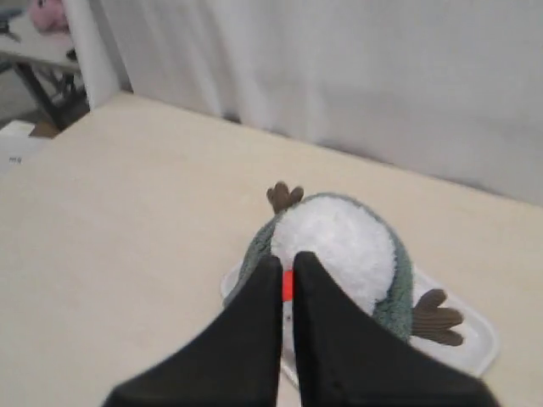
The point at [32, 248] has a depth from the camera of 579 mm.
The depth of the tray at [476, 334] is 438 mm.
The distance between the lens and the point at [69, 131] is 765 mm.
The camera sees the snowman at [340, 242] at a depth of 309 mm.
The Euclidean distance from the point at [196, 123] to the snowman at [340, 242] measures 503 mm.
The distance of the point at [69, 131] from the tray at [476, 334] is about 711 mm.
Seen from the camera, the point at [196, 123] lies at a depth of 750 mm.
